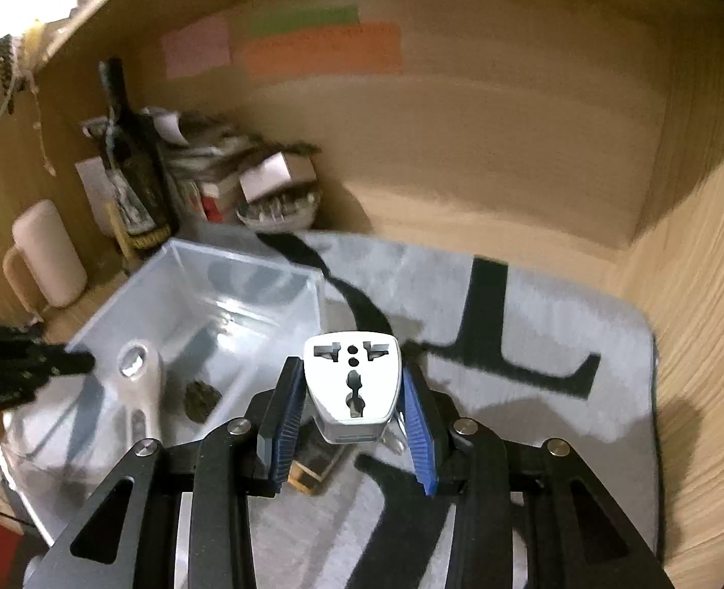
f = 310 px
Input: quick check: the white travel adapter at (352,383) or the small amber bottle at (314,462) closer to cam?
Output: the white travel adapter
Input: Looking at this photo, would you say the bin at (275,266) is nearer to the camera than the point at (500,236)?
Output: yep
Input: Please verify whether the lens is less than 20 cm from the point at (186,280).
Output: nope
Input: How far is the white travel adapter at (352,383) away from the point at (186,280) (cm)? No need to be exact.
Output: approximately 25 cm
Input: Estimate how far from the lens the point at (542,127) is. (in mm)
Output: approximately 269 mm
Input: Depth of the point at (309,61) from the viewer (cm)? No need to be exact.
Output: approximately 30 cm
